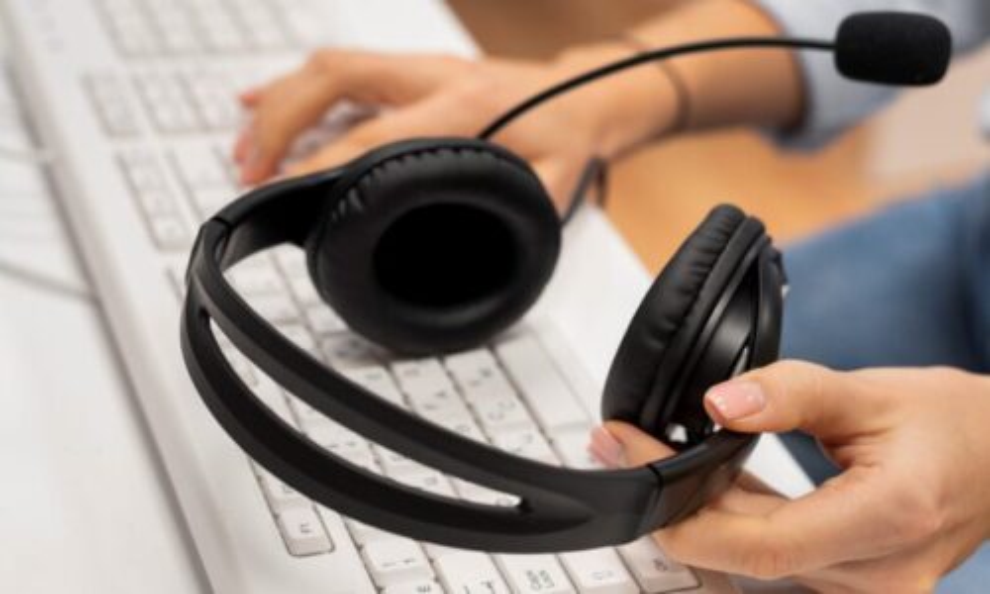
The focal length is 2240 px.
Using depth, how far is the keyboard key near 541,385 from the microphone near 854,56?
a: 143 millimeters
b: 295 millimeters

a

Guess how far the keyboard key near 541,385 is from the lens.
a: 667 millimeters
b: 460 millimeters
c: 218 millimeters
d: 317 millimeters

a

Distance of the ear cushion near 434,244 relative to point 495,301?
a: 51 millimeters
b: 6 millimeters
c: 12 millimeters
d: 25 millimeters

d

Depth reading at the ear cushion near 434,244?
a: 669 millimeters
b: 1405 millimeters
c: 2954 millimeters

a

